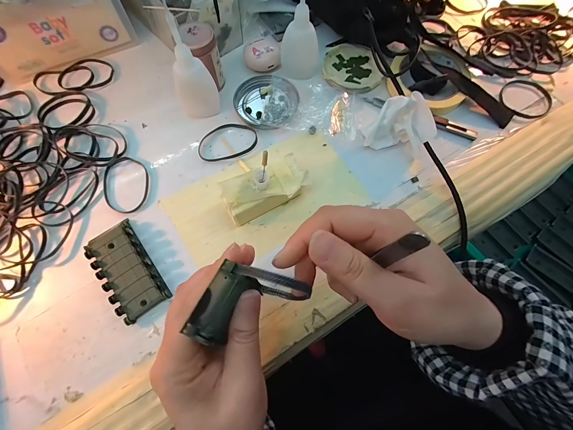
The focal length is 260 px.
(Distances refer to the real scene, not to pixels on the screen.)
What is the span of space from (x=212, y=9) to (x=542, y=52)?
0.434 metres

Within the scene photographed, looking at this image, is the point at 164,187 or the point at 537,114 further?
the point at 537,114

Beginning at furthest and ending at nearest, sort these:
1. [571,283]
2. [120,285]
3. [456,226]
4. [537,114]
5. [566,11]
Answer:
1. [571,283]
2. [566,11]
3. [537,114]
4. [456,226]
5. [120,285]

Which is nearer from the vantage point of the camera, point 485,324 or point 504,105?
point 485,324

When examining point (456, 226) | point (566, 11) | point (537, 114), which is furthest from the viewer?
point (566, 11)

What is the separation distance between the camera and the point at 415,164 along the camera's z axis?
30.3 cm

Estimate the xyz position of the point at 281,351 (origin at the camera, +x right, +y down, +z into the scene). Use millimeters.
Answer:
(-5, 121, 235)

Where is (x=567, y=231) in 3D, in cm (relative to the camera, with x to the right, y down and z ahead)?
(54.2, 3.2, 51.0)

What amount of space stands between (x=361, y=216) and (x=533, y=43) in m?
0.430

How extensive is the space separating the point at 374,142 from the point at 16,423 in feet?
1.375

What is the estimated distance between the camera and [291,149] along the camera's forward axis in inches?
12.08

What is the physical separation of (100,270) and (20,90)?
0.906 ft

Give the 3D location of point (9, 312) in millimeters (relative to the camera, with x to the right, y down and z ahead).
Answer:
(-257, 90, 245)

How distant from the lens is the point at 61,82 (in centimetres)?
34.0

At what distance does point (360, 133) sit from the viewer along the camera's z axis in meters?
0.313

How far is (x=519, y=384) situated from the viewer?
148 mm

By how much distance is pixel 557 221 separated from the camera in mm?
514

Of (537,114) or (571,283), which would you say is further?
(571,283)

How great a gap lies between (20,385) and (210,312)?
224 millimetres

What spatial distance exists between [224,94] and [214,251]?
0.671ft

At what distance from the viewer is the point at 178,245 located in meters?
0.268

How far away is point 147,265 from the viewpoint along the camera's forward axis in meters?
0.248

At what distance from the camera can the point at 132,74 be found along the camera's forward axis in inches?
13.76
